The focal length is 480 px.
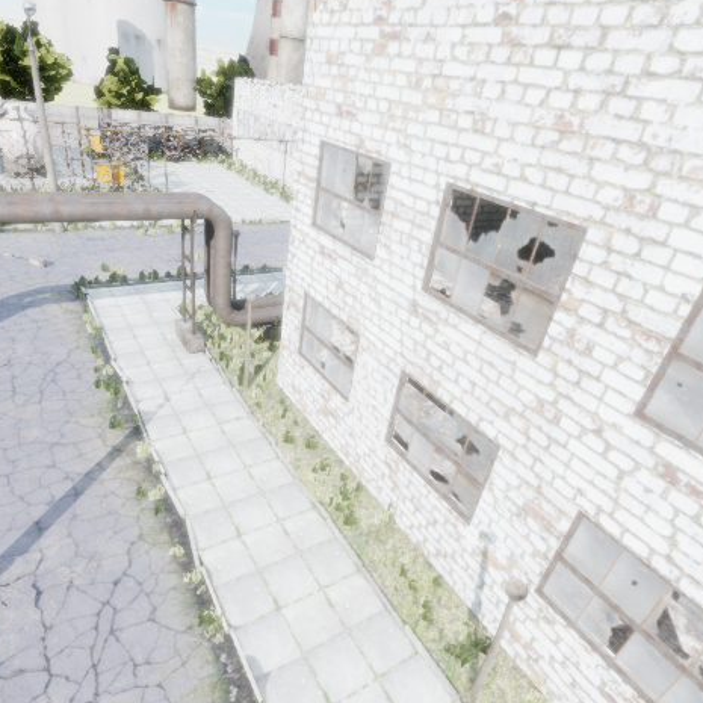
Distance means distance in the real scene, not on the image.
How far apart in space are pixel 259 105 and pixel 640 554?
49.0 m

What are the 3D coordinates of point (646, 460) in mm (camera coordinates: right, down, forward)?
(4025, 1507, 6830)

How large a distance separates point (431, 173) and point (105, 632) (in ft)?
34.3

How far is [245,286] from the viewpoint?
23.5m

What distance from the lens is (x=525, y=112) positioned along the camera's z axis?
7507 millimetres

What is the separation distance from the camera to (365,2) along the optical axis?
9968 mm

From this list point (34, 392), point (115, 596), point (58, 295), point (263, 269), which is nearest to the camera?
point (115, 596)

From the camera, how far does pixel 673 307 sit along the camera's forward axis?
20.6 ft

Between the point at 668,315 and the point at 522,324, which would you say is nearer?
the point at 668,315

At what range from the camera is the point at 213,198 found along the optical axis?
123ft

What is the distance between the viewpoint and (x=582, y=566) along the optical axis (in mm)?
11273

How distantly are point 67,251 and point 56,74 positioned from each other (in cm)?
3462

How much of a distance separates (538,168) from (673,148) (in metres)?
1.79

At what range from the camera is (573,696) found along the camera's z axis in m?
8.42

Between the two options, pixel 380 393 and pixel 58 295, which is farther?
pixel 58 295

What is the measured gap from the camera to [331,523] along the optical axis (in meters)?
11.5

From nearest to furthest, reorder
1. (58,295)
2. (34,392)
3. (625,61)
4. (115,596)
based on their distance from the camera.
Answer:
(625,61), (115,596), (34,392), (58,295)

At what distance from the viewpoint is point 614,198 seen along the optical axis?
262 inches

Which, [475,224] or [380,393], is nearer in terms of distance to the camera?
[380,393]

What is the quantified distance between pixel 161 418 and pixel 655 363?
12.3m

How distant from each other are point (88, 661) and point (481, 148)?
11.1 m

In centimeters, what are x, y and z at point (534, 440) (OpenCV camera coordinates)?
(305, 151, 828)

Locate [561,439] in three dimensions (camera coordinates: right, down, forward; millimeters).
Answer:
(3318, 1408, 7851)
